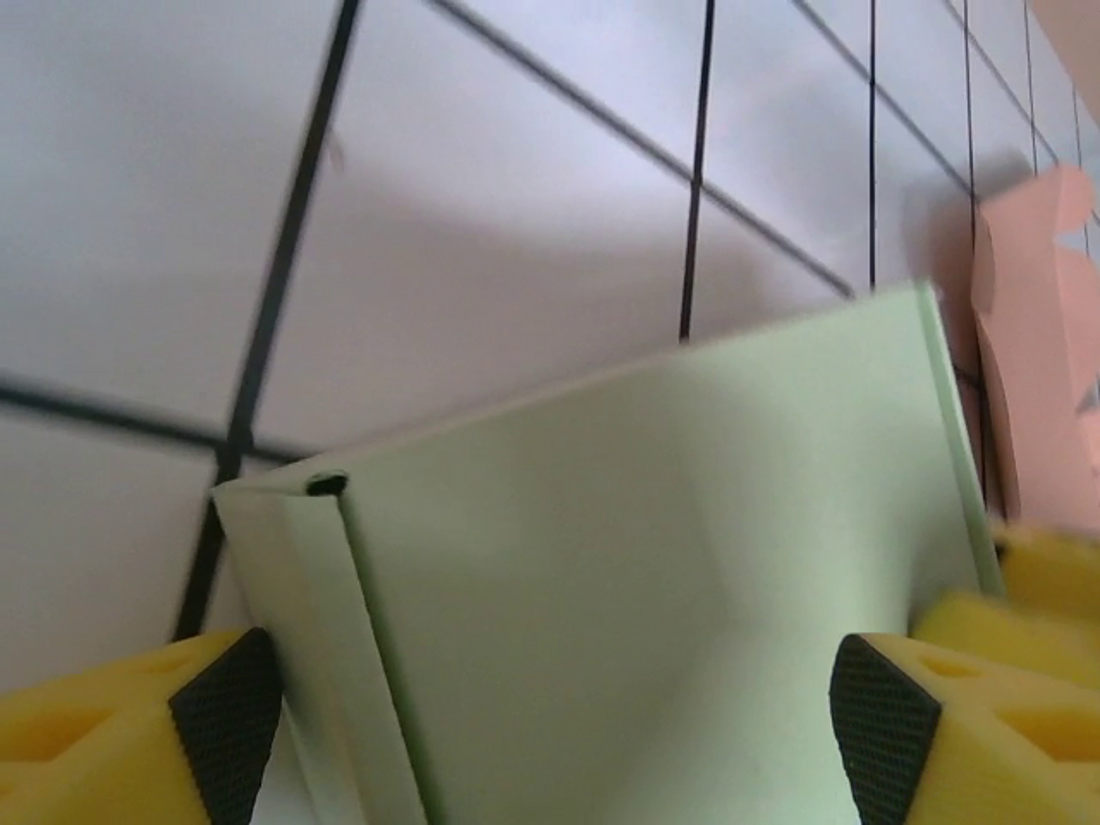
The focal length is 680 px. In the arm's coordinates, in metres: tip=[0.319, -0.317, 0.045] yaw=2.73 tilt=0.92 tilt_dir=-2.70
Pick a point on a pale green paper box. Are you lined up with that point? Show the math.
Pale green paper box: pixel (571, 605)
Going straight down, the gripper lands at: (557, 663)
Gap right in the image ≈ -0.002 m
Gap up in the image ≈ 0.008 m
Image right, in the arm's axes = (cos(yaw), sin(yaw)) = (cos(2.73), sin(2.73)) = (-0.916, 0.400)
Image up, in the arm's axes = (-sin(yaw), cos(yaw)) = (-0.400, -0.916)
Move = gap right × image right + gap up × image up = -0.002 × (-0.916, 0.400) + 0.008 × (-0.400, -0.916) = (-0.001, -0.008) m
Goal = tip + move = (0.319, -0.317) + (-0.001, -0.008) = (0.318, -0.325) m
Distance to move = √((-0.001)² + (-0.008)²) = 0.008 m
Lined up (within 0.02 m)? 0.008 < 0.02, so yes
